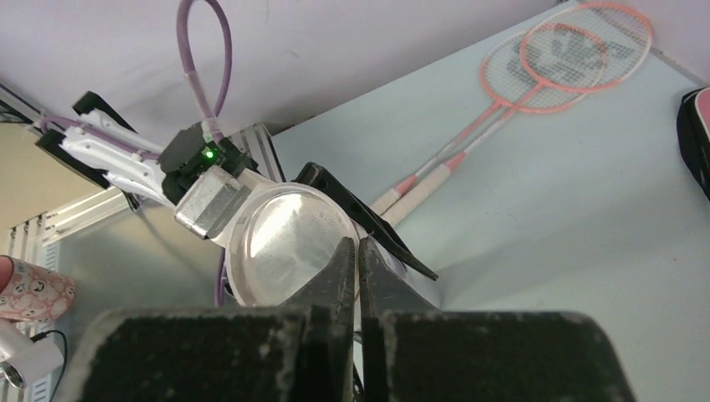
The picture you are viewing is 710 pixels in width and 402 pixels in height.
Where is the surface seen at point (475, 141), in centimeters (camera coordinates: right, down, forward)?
(20.4, -10.5, 62.8)

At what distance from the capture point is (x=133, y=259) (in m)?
0.668

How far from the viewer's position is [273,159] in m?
0.710

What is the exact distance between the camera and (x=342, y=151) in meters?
0.685

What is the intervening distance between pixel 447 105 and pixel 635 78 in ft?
1.079

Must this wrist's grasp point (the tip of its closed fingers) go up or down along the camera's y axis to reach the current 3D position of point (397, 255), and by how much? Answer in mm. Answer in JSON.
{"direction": "down", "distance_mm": 24}

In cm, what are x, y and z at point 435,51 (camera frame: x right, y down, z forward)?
(17.0, -32.9, 78.8)

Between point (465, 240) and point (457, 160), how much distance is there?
0.141m

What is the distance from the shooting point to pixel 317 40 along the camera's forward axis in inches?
26.26

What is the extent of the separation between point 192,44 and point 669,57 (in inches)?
32.84

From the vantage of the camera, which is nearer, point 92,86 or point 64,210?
point 92,86

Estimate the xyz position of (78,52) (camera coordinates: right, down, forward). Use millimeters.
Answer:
(-420, -224, 535)

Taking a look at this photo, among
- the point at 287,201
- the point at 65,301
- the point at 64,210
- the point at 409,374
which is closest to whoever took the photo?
the point at 409,374

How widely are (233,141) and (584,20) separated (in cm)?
75.2

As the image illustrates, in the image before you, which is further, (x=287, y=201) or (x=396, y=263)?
(x=396, y=263)

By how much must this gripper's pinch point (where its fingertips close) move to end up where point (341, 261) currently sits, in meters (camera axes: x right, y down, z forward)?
(-0.005, 0.001, -0.037)

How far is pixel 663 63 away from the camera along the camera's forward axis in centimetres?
63.7

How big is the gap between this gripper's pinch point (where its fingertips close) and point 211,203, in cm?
11.8

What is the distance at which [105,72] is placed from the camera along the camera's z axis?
571 mm

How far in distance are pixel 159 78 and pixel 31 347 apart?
18.80 inches

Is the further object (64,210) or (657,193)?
(64,210)

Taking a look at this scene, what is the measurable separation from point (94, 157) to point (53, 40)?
0.237 meters

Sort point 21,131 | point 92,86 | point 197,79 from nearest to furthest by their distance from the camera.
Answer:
point 197,79
point 92,86
point 21,131

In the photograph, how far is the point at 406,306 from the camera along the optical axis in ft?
0.260

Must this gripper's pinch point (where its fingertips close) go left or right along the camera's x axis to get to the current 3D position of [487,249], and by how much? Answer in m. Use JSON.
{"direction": "right", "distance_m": 0.196}

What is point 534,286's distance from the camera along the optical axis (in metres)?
0.505

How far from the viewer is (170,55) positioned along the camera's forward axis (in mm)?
590
